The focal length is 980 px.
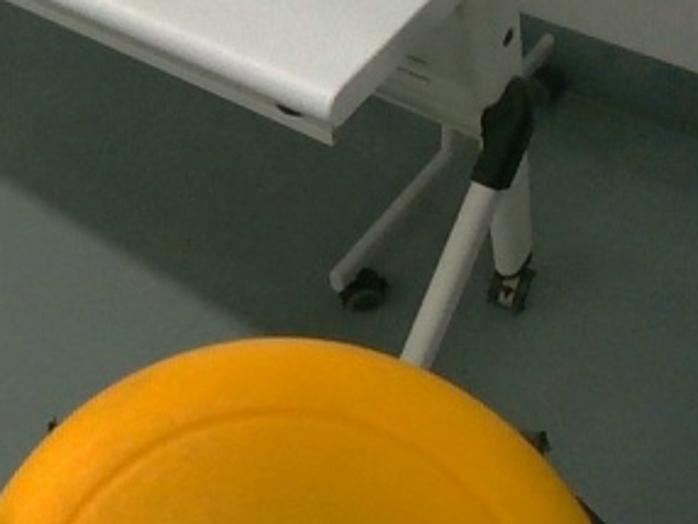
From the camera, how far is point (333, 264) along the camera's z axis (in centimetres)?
134.8

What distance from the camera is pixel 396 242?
4.476 feet

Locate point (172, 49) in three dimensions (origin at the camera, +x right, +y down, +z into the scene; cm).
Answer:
(-10.7, -12.7, 57.7)

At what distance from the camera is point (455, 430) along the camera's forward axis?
0.07 m

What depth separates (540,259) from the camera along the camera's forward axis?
1.35m

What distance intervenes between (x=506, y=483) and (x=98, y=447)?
0.03 m

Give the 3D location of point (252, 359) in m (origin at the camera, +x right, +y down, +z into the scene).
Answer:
(-0.007, 0.007, 0.071)

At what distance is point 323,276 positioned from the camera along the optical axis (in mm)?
1337

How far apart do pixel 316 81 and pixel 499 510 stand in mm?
487

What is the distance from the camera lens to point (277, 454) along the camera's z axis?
0.07 meters

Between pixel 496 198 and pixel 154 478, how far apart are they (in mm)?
901

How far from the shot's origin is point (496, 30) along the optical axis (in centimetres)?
85.3

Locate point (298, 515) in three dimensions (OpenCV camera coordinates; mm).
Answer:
(-4, 18, 68)

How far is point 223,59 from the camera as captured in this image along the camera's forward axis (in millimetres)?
560

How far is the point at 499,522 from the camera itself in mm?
66

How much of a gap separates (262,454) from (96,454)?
1.2 cm
